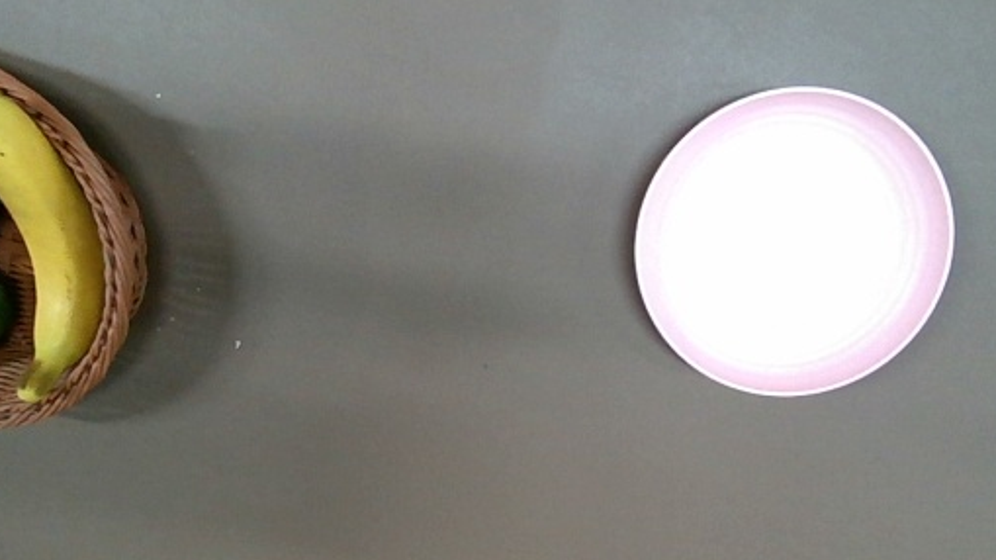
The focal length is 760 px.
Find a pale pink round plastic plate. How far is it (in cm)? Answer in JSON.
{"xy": [795, 230], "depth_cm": 48.7}
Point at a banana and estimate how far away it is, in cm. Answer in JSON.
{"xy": [2, 141], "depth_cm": 42.6}
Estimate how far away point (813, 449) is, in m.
0.53
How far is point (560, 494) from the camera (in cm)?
55.8
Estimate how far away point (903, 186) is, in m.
0.47
